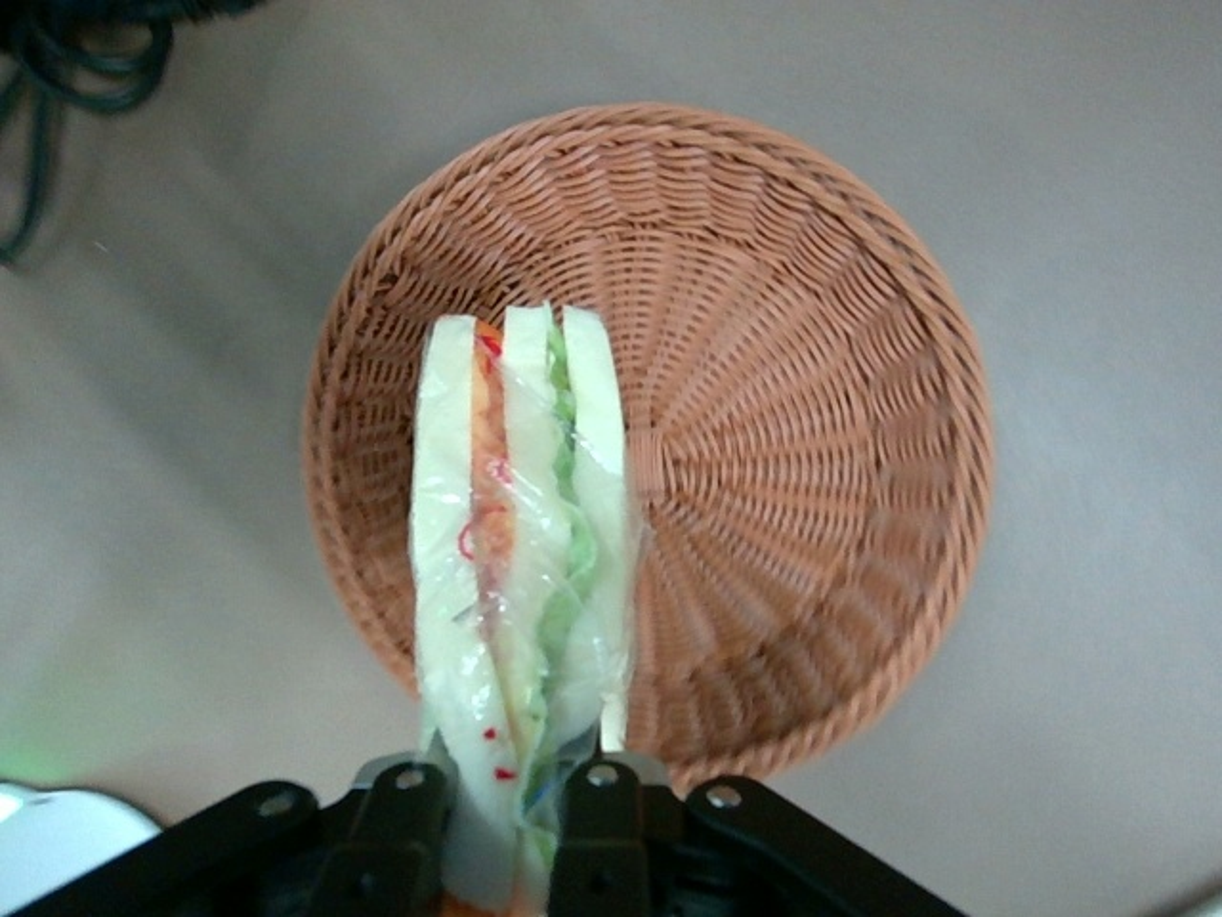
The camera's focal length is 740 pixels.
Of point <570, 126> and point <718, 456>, point <718, 456> is lower.
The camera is 35 centimeters above the table.
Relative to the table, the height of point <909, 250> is 5 centimeters.
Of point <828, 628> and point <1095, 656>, point <1095, 656> is lower.
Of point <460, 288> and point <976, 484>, point <976, 484> is higher.
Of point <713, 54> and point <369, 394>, point <713, 54> is lower.
